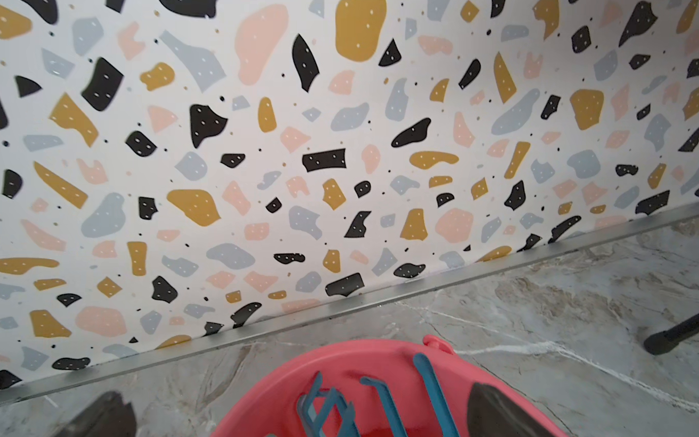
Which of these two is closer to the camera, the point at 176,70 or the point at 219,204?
the point at 176,70

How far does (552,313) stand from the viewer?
0.47 meters

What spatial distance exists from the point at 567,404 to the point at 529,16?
37.1 centimetres

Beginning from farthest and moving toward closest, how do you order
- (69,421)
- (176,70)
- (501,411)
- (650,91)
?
(650,91)
(69,421)
(176,70)
(501,411)

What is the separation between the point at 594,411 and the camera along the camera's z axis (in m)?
0.38

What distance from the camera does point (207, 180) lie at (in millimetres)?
359

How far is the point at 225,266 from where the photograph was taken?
0.42 m

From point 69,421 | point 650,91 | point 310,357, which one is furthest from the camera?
point 650,91

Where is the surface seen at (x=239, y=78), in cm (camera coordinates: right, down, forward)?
(-10.9, -12.7, 32.0)

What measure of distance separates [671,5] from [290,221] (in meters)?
0.48

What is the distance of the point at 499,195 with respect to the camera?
507 mm

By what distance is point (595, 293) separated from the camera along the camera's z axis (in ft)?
1.60

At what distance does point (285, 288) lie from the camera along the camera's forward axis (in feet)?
1.56

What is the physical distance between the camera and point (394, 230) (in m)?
0.48

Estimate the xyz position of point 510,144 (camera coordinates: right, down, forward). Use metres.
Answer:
(0.197, -0.088, 0.468)

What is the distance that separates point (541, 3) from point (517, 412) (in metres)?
0.42

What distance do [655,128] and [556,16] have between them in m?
0.24

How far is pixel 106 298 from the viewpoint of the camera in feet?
1.26

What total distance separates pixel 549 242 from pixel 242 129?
0.49m

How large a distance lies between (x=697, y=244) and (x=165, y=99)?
27.27 inches

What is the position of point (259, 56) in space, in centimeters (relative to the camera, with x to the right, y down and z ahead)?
(-8.8, -14.4, 31.7)

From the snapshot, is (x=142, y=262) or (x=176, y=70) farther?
(x=142, y=262)

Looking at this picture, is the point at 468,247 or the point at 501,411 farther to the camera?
the point at 468,247
